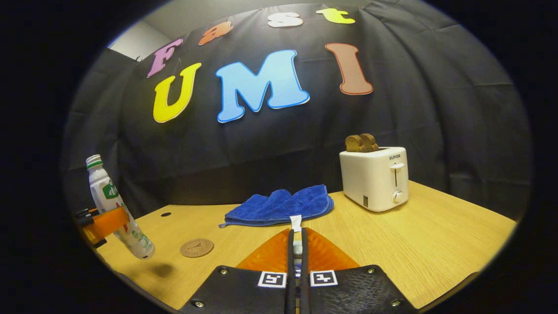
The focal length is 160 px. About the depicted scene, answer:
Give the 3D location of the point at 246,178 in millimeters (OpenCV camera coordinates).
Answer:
(-126, 92, 598)

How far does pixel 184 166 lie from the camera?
2.057ft

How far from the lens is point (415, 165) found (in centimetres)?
45.4

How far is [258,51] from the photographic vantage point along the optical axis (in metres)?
0.580

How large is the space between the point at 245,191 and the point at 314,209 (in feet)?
1.051

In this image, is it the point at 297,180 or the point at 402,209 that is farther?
the point at 297,180

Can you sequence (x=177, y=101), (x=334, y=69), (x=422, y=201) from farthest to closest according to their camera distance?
(x=177, y=101)
(x=334, y=69)
(x=422, y=201)

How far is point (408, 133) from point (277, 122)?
1.805 feet

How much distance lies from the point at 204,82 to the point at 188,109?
160 millimetres

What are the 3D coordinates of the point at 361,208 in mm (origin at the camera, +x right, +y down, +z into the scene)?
(213, 152, 349)

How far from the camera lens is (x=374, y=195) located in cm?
29.6

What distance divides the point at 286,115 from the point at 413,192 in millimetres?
528

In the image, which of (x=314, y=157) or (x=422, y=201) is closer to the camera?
(x=422, y=201)

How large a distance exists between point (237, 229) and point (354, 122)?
583 millimetres

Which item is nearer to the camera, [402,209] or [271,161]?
[402,209]

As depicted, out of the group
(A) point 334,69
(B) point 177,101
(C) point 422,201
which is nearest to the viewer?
(C) point 422,201

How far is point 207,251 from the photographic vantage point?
245 mm

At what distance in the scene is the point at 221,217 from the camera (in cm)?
46.1

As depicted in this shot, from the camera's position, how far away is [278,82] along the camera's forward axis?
56.8cm

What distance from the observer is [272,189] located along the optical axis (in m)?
0.591

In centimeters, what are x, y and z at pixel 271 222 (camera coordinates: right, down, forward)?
(-2.0, 18.3, 35.8)

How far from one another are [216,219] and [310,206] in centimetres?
29.8

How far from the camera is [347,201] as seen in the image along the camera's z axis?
0.426 metres
